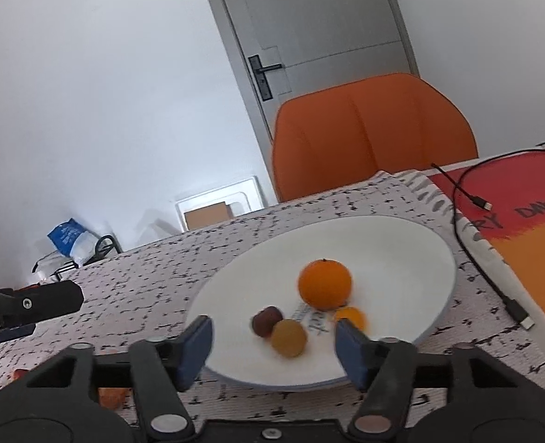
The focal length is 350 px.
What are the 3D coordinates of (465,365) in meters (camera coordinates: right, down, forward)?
(0.048, 0.035, 0.071)

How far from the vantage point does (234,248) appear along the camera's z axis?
17.56 inches

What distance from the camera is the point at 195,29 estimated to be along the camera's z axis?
1525 mm

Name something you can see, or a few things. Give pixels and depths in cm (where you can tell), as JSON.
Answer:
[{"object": "white plate", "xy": [402, 241], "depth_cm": 27.6}, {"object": "orange chair", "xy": [374, 134], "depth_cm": 77.6}, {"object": "small orange fruit", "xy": [351, 317]}, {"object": "yellow-brown fruit", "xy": [289, 337], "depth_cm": 22.2}, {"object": "black cable", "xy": [515, 310]}, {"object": "dark red fruit", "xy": [267, 320], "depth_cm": 24.8}]

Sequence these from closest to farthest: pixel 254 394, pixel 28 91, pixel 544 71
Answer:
1. pixel 254 394
2. pixel 544 71
3. pixel 28 91

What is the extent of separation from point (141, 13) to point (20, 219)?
157.7 cm

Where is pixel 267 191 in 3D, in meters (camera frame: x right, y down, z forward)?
(-0.024, -0.158, 1.811)

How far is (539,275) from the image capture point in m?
0.217

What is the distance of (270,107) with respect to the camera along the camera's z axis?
1648 millimetres

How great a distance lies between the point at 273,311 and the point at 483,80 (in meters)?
1.156

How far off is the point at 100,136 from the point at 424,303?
1.955 meters

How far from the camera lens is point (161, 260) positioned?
0.498 meters

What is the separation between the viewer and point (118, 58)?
1.591 meters

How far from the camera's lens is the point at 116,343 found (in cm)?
31.6

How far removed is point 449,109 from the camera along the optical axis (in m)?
0.693

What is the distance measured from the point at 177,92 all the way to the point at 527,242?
1707 mm

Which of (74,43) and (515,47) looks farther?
(74,43)

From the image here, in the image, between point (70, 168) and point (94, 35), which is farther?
point (70, 168)
